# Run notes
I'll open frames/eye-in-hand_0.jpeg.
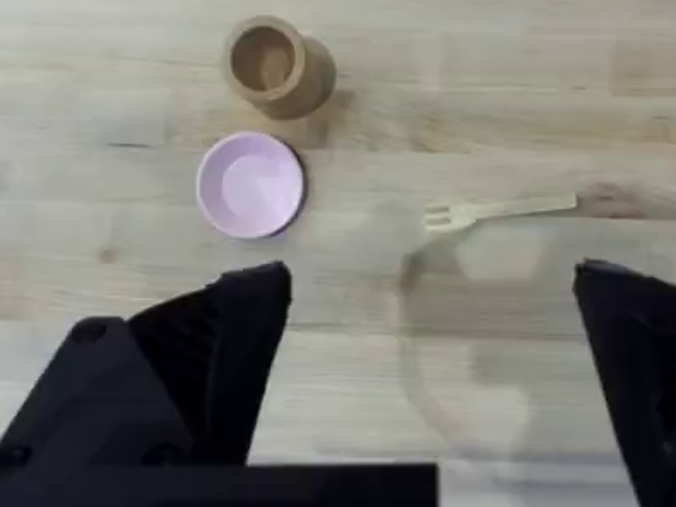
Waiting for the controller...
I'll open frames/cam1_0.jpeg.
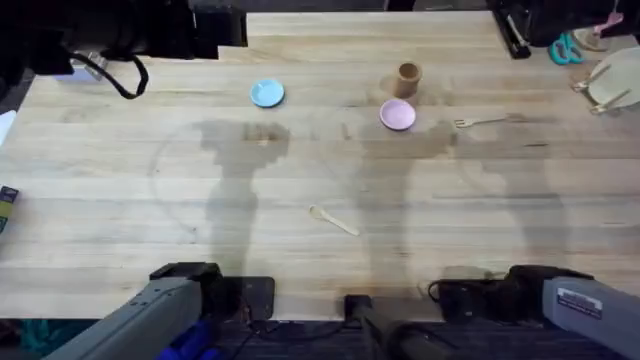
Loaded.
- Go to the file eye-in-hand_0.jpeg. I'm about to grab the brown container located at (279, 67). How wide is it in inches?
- 3.0 in
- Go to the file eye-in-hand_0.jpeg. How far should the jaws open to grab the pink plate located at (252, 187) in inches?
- 3.2 in
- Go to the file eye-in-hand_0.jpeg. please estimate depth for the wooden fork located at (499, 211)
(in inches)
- 18.2 in
